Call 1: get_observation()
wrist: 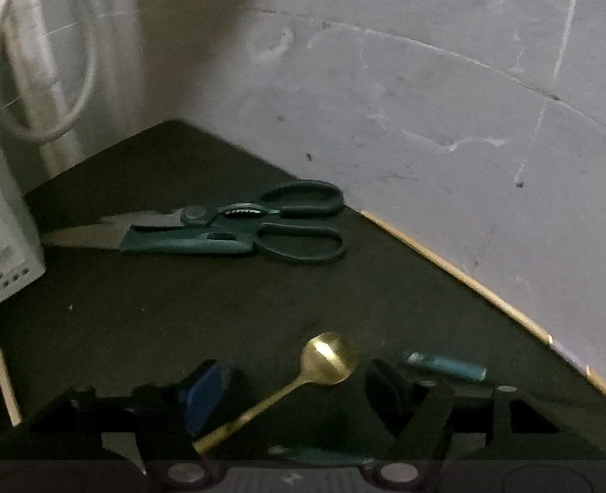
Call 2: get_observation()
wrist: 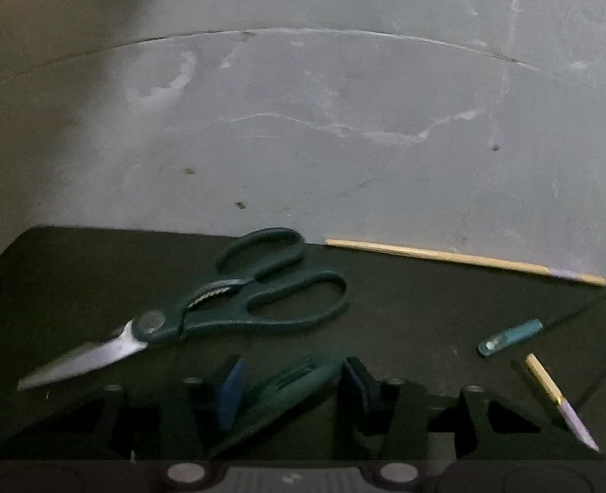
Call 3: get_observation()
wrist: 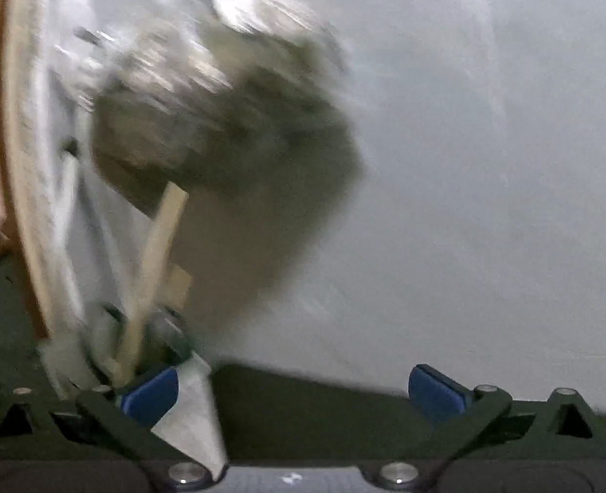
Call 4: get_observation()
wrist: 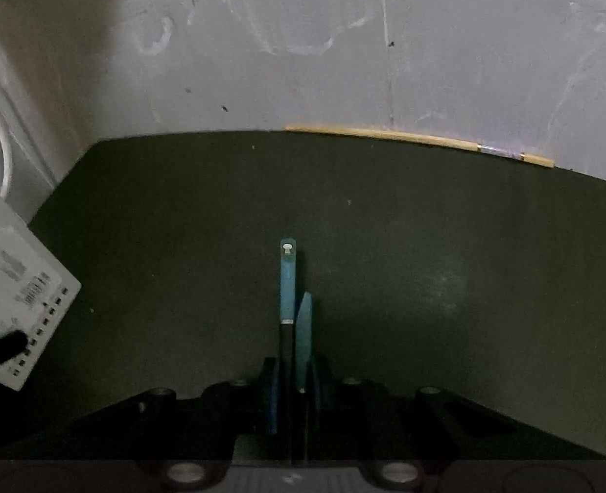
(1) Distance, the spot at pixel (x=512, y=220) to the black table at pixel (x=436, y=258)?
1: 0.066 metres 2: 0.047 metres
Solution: 1
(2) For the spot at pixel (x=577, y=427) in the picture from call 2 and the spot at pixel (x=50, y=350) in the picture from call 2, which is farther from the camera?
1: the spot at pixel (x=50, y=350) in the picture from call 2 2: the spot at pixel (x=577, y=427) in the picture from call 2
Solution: 1
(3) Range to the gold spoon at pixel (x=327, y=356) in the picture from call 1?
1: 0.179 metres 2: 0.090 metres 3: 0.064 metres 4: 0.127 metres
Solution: 1
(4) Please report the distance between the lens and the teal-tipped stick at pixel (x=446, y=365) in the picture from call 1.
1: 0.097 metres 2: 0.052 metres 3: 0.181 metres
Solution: 3
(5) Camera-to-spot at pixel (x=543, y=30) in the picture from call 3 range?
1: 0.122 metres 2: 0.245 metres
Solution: 2
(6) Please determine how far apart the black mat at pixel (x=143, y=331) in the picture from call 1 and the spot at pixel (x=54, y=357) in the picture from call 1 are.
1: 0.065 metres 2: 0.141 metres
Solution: 1
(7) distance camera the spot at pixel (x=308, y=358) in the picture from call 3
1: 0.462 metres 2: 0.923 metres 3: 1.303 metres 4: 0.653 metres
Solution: 1
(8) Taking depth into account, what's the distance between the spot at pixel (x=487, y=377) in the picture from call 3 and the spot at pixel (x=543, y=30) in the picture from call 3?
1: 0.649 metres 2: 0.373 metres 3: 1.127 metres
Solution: 2
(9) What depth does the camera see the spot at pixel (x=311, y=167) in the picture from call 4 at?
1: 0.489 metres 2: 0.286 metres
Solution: 2
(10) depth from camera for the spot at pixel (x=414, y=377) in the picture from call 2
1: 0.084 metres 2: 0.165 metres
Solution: 2
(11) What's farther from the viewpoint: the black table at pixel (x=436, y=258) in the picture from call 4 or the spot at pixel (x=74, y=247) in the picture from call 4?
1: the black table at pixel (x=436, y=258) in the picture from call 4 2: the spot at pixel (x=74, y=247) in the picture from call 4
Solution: 2
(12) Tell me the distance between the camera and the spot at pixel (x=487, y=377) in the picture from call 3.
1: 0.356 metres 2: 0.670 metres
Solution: 1
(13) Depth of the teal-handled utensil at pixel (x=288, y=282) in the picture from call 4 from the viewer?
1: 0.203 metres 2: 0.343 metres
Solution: 1
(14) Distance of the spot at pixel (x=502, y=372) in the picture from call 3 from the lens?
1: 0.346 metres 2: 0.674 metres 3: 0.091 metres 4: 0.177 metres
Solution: 1
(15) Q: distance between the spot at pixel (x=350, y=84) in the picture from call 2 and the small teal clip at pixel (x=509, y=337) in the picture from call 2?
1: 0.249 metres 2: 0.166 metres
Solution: 2
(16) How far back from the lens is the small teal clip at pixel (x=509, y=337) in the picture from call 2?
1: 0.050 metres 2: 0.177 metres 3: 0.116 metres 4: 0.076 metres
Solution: 2
